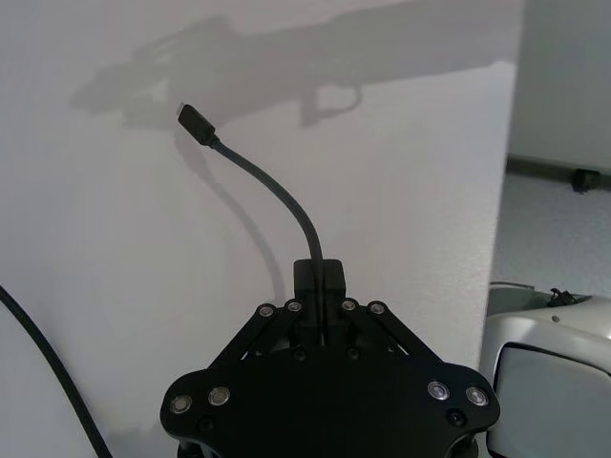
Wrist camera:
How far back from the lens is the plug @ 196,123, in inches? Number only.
8.2

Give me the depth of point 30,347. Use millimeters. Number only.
213

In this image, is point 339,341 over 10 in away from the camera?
nope

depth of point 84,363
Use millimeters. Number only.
206

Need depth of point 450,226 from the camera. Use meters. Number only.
0.203

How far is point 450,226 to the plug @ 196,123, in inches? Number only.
5.9

